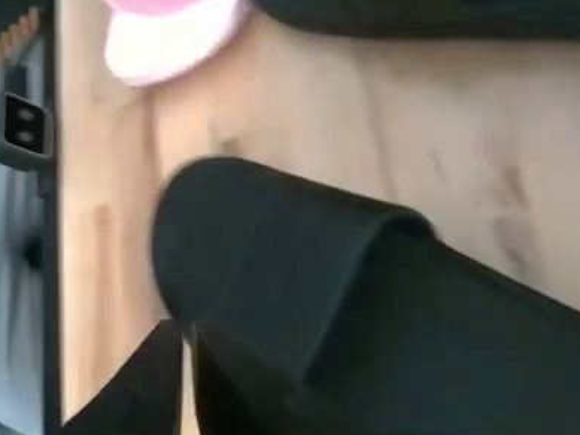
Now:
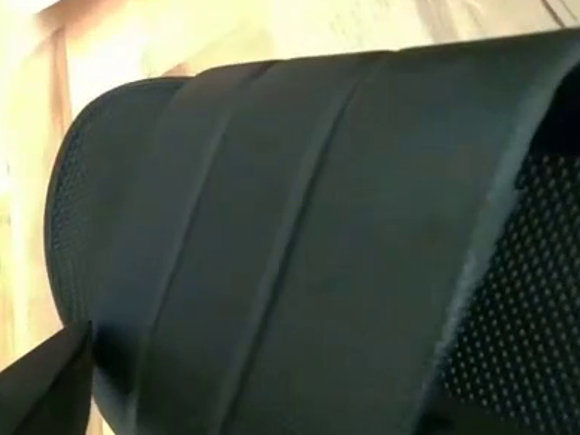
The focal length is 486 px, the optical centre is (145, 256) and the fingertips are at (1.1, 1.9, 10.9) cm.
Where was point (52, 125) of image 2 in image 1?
[144, 160]
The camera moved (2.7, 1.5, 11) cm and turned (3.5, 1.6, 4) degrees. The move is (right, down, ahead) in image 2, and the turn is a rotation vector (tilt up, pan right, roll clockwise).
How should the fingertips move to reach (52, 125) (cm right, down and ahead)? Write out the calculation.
In image 1: (144, 160)
Lens distortion: small
Corrected for the turn = (144, 160) rotated by (-3.5, -1.6, -4) degrees = (125, 191)
Disparity in x = 125 - 52 = 73 px
Pixels from centre = 125 - 145 = -20 px
Depth = (focal length · move right - pixels from centre · move ahead) / disparity = (486 · 2.7 - (-20) · 11) / 73 = (1312.2 - (-220)) / 73 = 1532.2 / 73 = 21.0 cm
Right of the camera = (x - centre x) · depth / focal length = (52 - 145) · 21.0 / 486 = -4.0 cm
Down from the camera = (y - centre y) · depth / focal length = (125 - 256) · 21.0 / 486 = -5.7 cm
Offset = (right, down, depth) - fingertips = (-4.0, -5.7, 21.0) - (1.1, 1.9, 10.9) = (-5.1, -7.6, 10.1) cm
Would the fingertips close on that exact spot? no
